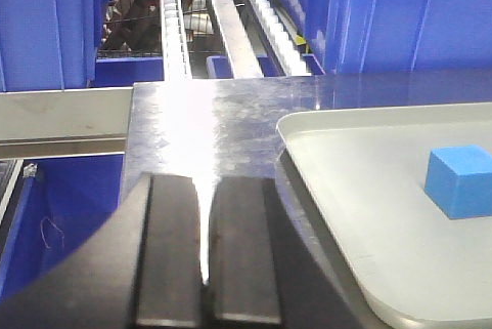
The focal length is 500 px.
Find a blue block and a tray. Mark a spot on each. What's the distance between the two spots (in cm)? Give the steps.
Blue block: at (466, 181), depth: about 32.9 cm
Tray: at (357, 215), depth: about 35.2 cm
Offset across the image: about 6.8 cm
Depth offset = 35.2 - 32.9 = 2.3 cm
Distance = sqrt(offset across the image^2 + depth offset^2) = sqrt(6.8^2 + 2.3^2) = 7.2 cm
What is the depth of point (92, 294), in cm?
7.9
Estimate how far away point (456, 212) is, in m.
0.34
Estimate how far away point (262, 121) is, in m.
0.49
